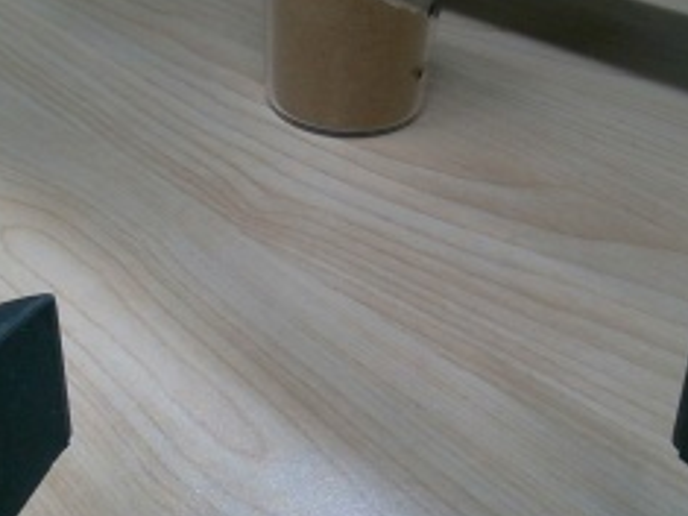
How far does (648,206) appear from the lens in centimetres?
16.5

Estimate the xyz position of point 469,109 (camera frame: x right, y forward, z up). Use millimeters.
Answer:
(38, 195, 45)

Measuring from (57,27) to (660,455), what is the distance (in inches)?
8.97

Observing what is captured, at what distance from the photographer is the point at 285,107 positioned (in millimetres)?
184

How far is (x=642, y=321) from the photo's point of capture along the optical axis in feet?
0.446

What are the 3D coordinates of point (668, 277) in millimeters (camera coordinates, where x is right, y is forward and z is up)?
(73, 146, -4)

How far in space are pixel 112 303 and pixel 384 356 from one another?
58 mm

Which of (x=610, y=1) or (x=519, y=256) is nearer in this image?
(x=519, y=256)

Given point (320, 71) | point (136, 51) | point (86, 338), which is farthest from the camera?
point (136, 51)

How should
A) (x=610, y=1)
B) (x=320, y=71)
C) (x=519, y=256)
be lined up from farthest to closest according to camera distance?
1. (x=610, y=1)
2. (x=320, y=71)
3. (x=519, y=256)

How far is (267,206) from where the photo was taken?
15.7cm

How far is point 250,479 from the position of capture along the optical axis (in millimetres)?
105

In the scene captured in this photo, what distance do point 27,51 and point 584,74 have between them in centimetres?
18.7

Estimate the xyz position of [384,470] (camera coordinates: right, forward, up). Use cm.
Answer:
(0.7, 10.8, -3.6)

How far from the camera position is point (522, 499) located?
105 mm

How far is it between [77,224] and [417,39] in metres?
0.100

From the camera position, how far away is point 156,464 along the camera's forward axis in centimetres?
10.6

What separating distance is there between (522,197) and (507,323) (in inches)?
1.76

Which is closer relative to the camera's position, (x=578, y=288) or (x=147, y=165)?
(x=578, y=288)

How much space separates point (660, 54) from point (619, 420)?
163mm

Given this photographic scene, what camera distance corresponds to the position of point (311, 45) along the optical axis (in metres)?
0.170

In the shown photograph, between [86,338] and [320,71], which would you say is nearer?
[86,338]

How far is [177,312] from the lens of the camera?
0.131 metres
